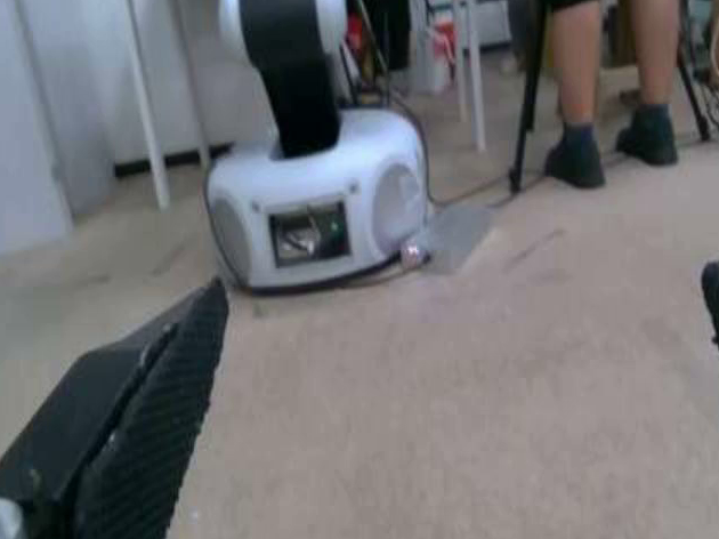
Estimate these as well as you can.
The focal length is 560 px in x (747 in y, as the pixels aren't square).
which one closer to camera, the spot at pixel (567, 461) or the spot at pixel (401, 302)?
The spot at pixel (567, 461)
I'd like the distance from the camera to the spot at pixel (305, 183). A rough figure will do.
117 cm
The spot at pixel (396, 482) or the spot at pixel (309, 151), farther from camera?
The spot at pixel (309, 151)
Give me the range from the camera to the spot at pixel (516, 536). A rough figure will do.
65 cm
